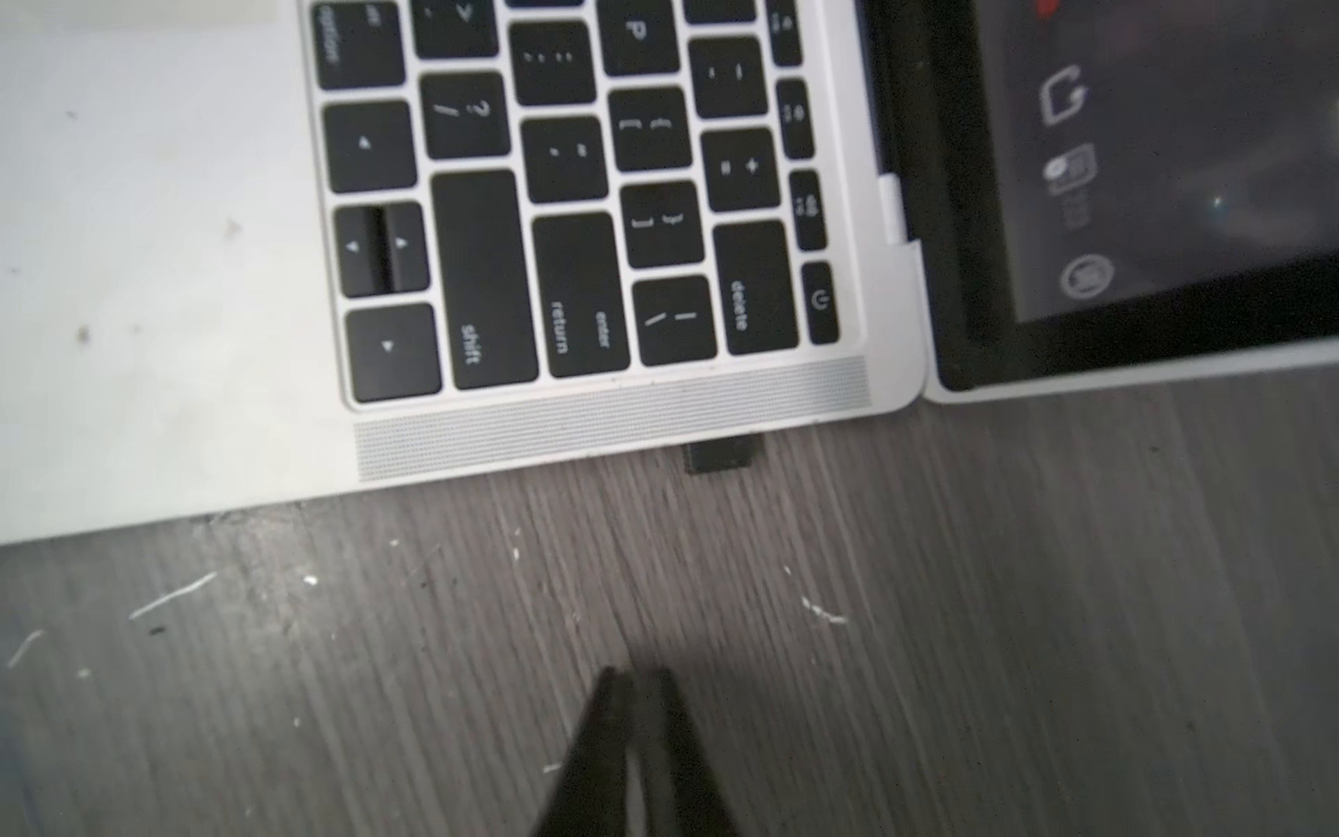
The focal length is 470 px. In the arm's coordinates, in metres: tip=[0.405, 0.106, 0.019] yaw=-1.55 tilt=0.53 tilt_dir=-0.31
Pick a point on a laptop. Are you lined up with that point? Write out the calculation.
Laptop: pixel (392, 242)
Where the gripper would land: (641, 672)
Error right in the image ≈ -0.050 m
Error up in the image ≈ 0.082 m
Image right, in the arm's axes = (cos(yaw), sin(yaw)) = (cos(-1.55), sin(-1.55)) = (0.021, -1.000)
Image up, in the arm's axes = (-sin(yaw), cos(yaw)) = (1.000, 0.021)
Move = error right * image right + error up * image up = -0.050 * (0.021, -1.000) + 0.082 * (1.000, 0.021) = (0.081, 0.052) m
New position = tip + move = (0.405, 0.106) + (0.081, 0.052) = (0.486, 0.158) m
Distance to move = sqrt(0.081^2 + 0.052^2) = 0.096 m
Lined up (within 0.02 m)? 0.096 >= 0.02, so no
